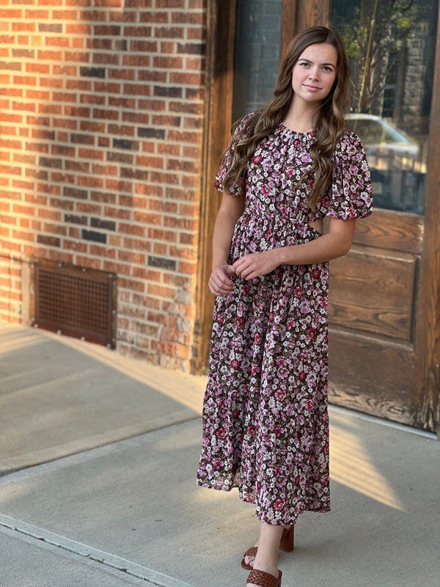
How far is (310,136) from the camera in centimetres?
314

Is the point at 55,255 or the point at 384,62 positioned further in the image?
the point at 55,255

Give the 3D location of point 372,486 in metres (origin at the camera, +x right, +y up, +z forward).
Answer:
(0.64, -0.81, 4.08)

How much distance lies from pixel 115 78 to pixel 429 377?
2.54 meters

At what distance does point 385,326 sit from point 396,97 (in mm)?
1132

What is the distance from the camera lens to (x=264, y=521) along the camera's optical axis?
3172 millimetres

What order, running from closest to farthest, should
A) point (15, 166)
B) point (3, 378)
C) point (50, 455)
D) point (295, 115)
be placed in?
point (295, 115) < point (50, 455) < point (3, 378) < point (15, 166)

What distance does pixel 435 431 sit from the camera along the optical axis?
4.71 m

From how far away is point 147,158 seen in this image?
18.4 ft

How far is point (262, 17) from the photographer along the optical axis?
17.1 feet

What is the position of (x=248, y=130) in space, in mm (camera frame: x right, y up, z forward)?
(96, 550, 3268)

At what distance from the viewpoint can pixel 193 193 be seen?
543cm

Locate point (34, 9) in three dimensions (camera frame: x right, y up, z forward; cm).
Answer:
(-116, 177, 603)

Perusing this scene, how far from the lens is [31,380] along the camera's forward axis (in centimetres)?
535

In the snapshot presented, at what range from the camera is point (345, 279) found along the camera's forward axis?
4992 mm

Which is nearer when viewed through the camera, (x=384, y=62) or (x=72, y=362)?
(x=384, y=62)

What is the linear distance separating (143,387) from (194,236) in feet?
2.93

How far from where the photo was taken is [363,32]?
4.77m

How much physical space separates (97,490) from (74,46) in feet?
9.90

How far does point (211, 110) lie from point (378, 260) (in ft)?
4.21

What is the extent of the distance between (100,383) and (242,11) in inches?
86.2

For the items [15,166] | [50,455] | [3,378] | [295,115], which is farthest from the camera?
[15,166]

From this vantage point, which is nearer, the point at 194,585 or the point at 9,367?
the point at 194,585
